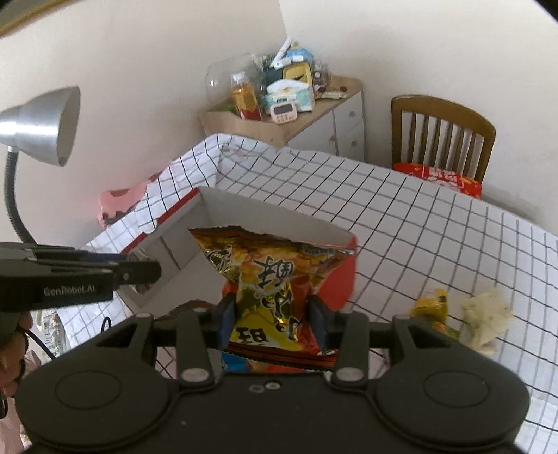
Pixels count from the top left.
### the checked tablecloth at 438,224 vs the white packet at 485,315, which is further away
checked tablecloth

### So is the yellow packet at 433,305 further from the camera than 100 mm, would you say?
Yes.

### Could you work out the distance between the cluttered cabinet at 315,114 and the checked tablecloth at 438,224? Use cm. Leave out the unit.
54.7

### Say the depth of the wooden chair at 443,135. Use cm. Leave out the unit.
87.6

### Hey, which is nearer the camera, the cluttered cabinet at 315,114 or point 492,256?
point 492,256

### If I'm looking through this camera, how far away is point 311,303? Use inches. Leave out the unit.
4.6

